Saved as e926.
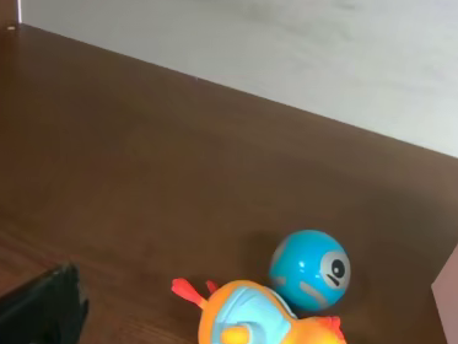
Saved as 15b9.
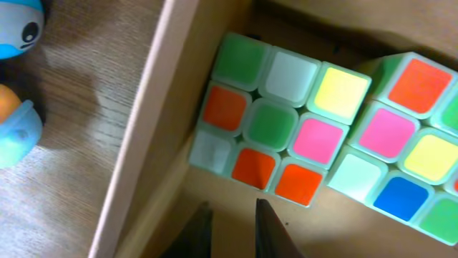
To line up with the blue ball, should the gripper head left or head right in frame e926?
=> right
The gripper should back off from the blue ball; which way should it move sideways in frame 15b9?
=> right
